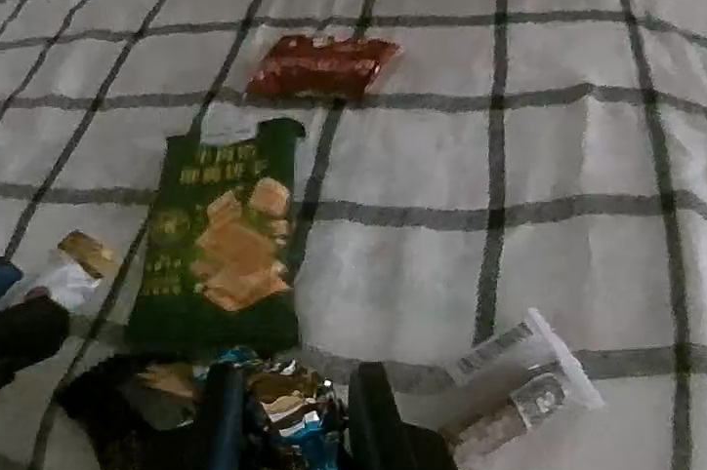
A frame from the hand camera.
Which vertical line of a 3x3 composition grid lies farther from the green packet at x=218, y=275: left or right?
Right.

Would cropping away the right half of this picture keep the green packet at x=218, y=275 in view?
Yes.

